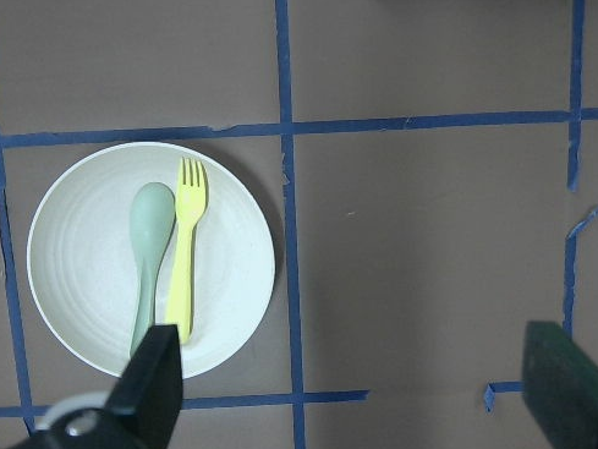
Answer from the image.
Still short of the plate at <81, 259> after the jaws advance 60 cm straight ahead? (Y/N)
N

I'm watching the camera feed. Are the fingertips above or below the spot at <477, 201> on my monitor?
below

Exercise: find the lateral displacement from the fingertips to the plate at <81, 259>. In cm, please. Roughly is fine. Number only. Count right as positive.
-21

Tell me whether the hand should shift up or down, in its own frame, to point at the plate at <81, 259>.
down

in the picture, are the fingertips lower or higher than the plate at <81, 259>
lower

